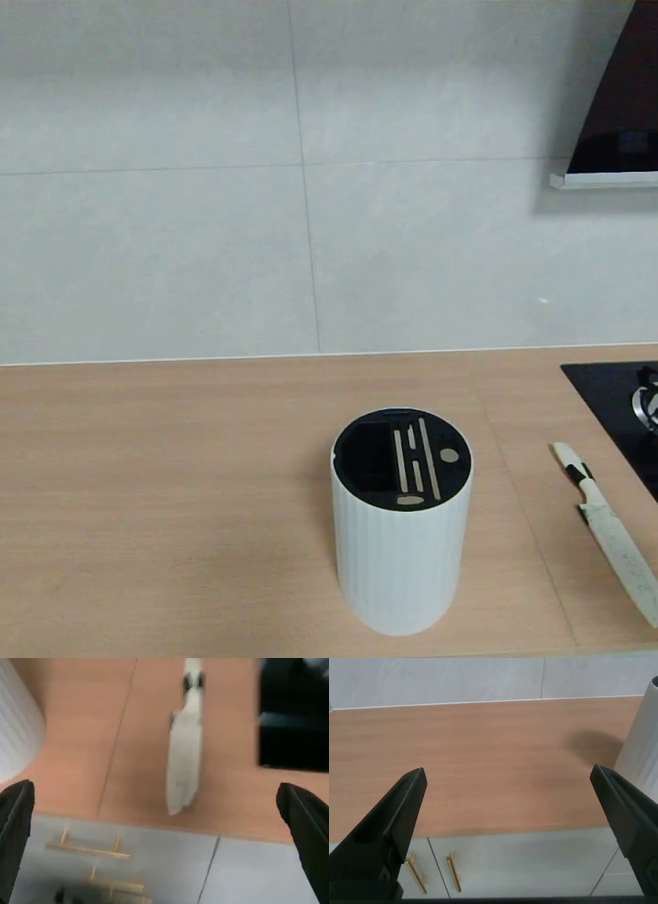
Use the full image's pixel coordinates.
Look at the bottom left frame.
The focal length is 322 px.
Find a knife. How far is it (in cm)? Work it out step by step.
Position in the image: (185, 750)
Edges: (169, 732), (202, 734)
Size in the image = sqrt((202 - 169)^2 + (734 - 732)^2) = 33 px
Actual size ≈ 4.5 cm
Distance = focal length * actual size / size in the image = 322 * 4.5 / 33 = 43.9 cm
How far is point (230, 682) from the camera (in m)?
0.473
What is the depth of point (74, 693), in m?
0.503
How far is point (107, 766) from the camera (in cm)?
44.1
